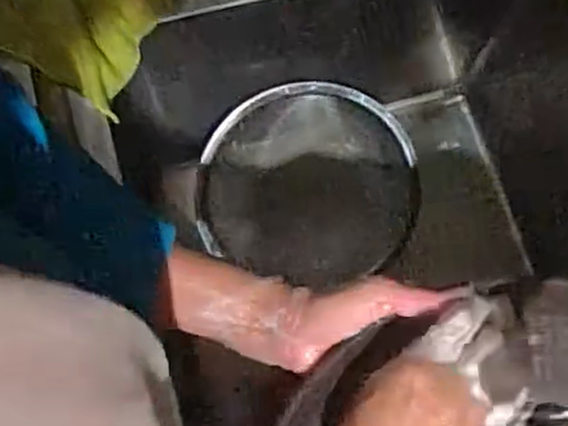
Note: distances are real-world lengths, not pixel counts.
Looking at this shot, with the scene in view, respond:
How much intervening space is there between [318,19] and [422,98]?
227mm

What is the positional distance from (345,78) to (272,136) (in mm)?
114

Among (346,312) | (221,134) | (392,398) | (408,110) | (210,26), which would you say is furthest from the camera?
(408,110)

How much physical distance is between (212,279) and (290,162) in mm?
377

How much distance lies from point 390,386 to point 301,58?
0.394 metres

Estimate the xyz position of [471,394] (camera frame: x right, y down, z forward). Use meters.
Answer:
(0.105, 0.101, 0.424)

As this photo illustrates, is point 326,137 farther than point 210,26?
Yes

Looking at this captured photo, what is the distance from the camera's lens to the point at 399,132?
796mm

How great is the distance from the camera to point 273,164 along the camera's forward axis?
0.852 metres

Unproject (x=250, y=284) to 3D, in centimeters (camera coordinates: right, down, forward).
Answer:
(-2.1, 4.6, 48.7)

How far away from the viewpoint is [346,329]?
47.4 centimetres

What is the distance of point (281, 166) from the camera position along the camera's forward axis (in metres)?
0.850

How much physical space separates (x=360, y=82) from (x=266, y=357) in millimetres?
362

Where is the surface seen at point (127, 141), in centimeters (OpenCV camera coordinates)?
(-17.3, -7.9, 84.5)

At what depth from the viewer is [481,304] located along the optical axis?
17.90 inches

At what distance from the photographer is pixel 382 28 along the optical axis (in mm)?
713

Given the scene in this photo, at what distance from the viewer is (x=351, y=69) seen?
0.748 metres

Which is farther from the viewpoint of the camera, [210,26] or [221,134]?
[221,134]

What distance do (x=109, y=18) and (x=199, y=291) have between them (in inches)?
9.78

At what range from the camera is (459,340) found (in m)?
0.433

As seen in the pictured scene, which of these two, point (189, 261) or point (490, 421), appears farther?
point (189, 261)

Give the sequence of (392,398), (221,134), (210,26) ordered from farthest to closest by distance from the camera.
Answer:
(221,134) → (210,26) → (392,398)

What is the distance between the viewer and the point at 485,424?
1.392ft
